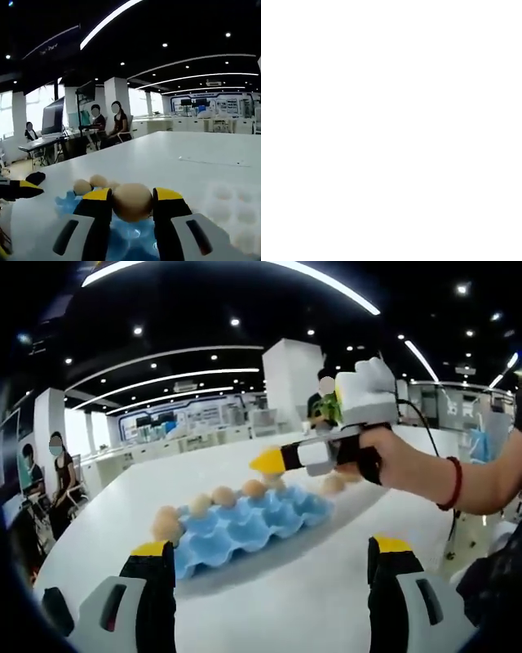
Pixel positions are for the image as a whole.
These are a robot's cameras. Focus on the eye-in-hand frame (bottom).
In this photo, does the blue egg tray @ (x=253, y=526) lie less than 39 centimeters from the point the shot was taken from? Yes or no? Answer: Yes.
